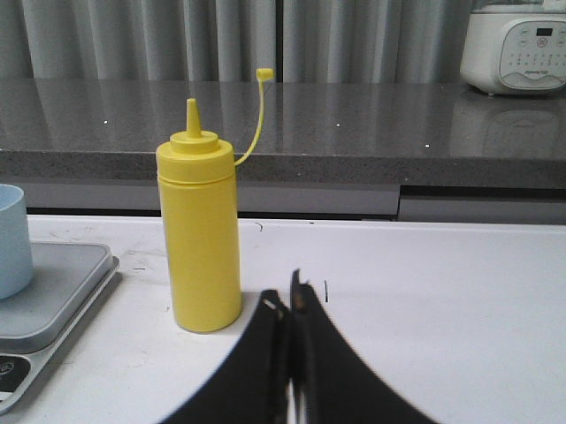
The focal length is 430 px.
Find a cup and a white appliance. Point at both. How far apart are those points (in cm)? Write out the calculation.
Cup: pixel (16, 264), depth ≈ 37.3 cm
White appliance: pixel (516, 39), depth ≈ 81.8 cm
Difference across the image ≈ 75.2 cm
Depth difference = 81.8 - 37.3 = 44.5 cm
Total distance = √(difference across the image² + depth difference²) = √(75.2² + 44.5²) = 87.4 cm
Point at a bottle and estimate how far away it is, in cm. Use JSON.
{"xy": [195, 161], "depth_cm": 33.1}
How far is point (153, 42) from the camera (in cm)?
114.1
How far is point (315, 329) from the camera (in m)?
0.089
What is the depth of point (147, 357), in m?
0.367
